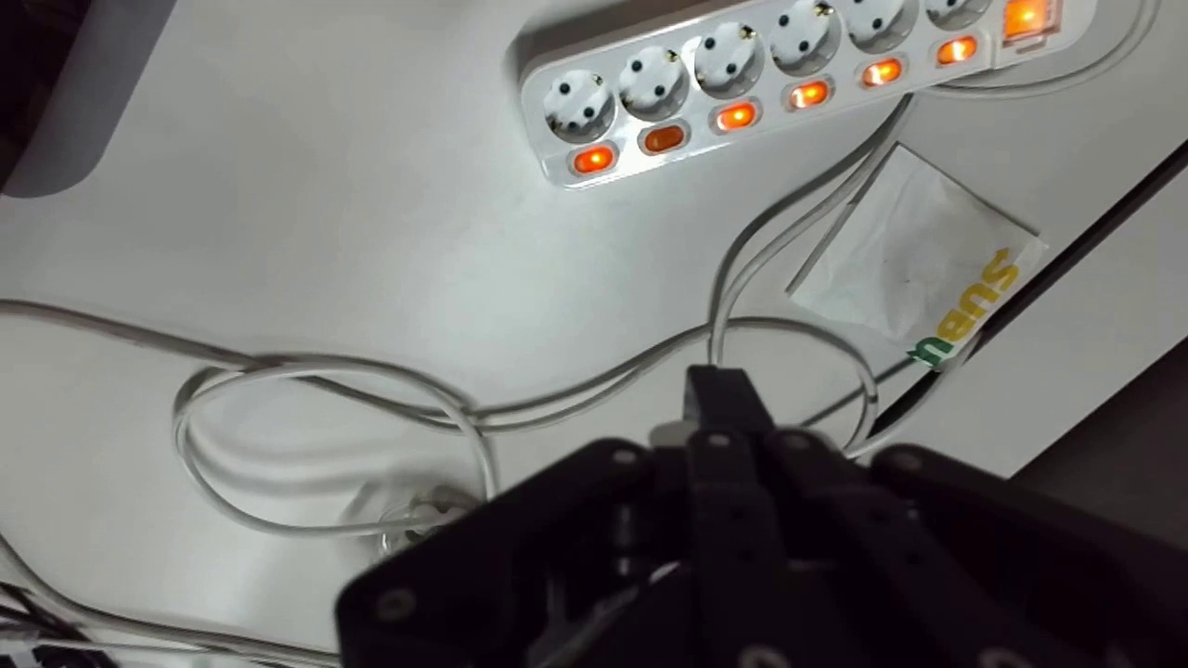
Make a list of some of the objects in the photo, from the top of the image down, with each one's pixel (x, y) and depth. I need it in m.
1. white cable: [1114, 57]; 0.427 m
2. white power plug: [727, 62]; 0.383 m
3. white power plug: [651, 85]; 0.386 m
4. white power plug: [577, 106]; 0.387 m
5. white power strip: [606, 109]; 0.386 m
6. white cable: [900, 115]; 0.438 m

